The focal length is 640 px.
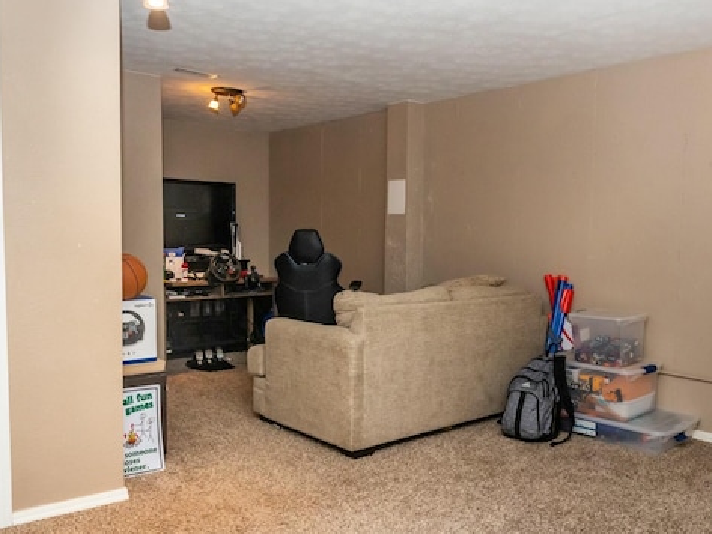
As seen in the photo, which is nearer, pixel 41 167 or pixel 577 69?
pixel 41 167

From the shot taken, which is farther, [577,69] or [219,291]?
[219,291]

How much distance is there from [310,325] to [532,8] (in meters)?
2.11

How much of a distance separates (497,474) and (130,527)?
1.76 m

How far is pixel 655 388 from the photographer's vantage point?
4.06m

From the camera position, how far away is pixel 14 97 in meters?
2.70

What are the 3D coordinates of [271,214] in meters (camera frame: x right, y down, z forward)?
(-0.98, -0.61, 7.64)

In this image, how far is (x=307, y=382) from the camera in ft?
12.4

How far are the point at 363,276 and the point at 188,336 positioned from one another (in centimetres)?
194

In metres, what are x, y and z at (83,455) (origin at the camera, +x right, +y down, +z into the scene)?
(-1.19, 0.83, 2.90)

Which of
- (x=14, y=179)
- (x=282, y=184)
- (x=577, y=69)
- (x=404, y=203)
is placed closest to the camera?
(x=14, y=179)

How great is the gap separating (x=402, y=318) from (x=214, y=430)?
1.42 meters

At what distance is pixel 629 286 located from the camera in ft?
13.8

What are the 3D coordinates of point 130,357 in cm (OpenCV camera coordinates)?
(-118, 48, 347)

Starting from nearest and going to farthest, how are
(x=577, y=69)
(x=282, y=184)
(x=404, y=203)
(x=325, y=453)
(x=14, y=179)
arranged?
1. (x=14, y=179)
2. (x=325, y=453)
3. (x=577, y=69)
4. (x=404, y=203)
5. (x=282, y=184)

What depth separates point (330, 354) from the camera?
359 cm

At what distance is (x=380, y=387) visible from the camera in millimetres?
3580

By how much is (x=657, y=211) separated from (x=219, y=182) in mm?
4766

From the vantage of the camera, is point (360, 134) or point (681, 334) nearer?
point (681, 334)

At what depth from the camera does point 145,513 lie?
2.85 meters

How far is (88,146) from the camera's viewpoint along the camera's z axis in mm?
2868

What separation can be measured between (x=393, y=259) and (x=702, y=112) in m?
2.81

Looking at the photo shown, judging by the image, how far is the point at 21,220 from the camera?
107 inches
